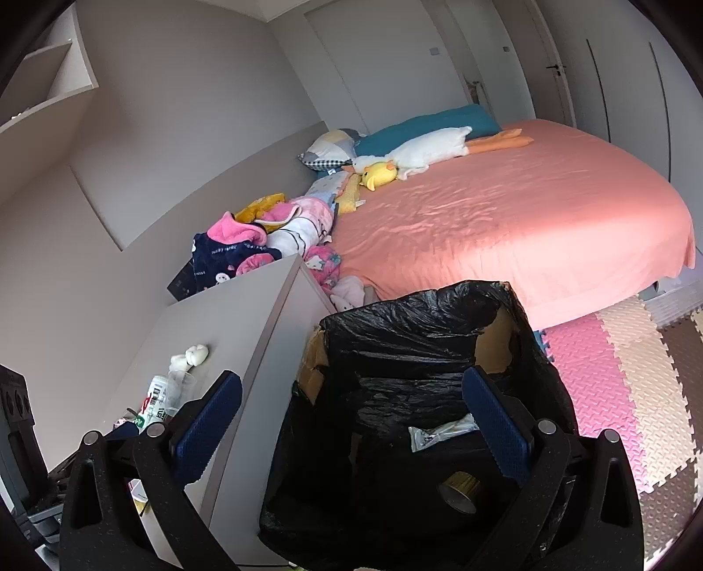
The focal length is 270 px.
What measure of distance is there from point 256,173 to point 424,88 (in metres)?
2.13

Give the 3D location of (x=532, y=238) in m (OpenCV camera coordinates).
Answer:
(0.542, -0.172, 0.667)

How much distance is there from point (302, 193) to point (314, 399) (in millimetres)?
1510

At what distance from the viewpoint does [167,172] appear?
702 mm

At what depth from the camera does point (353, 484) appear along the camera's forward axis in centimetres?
38.2

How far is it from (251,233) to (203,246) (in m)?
0.16

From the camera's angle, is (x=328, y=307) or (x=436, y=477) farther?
(x=328, y=307)

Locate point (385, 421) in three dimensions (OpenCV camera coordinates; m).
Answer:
(0.062, 0.231, 0.458)

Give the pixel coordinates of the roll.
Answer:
[459,492]

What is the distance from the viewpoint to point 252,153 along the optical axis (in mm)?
1201

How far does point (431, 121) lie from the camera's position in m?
1.46

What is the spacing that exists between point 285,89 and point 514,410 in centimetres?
249.2

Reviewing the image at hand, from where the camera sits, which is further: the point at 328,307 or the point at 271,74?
the point at 271,74

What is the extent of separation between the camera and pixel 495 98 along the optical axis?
2672 mm

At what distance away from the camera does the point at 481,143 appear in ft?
4.06

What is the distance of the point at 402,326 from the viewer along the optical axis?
0.41 metres

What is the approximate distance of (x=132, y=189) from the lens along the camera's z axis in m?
0.57

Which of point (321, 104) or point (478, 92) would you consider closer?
point (321, 104)

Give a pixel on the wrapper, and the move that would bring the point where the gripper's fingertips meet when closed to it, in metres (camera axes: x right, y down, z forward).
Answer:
[440, 433], offset (0.143, 0.189, 0.255)
